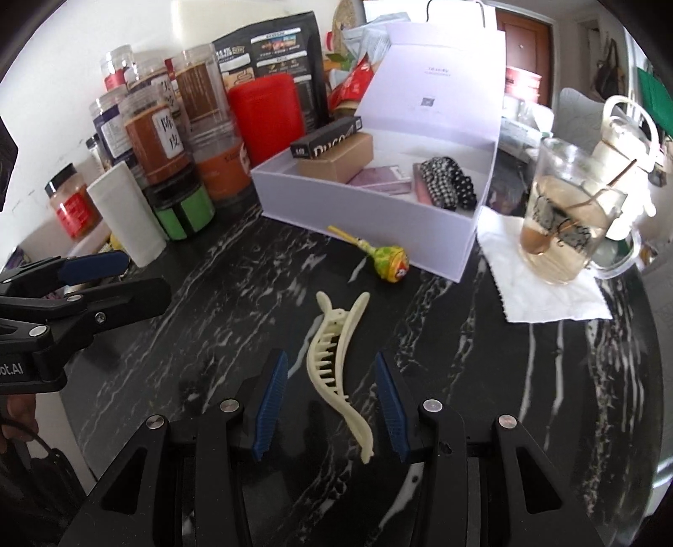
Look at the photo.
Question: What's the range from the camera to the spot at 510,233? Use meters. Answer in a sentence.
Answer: The spot at 510,233 lies at roughly 0.21 m from the camera.

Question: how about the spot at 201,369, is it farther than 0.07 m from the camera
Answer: yes

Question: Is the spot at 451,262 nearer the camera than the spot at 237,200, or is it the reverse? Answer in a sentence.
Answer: Between the spot at 451,262 and the spot at 237,200, the one more in the foreground is the spot at 451,262.

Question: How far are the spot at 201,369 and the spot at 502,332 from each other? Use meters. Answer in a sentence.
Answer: A straight line from the spot at 201,369 to the spot at 502,332 would be 0.22 m long.

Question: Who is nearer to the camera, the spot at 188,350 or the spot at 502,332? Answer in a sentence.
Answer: Looking at the spot at 188,350 and the spot at 502,332, the camera sits closer to the spot at 502,332.

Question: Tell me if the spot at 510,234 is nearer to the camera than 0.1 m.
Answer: no

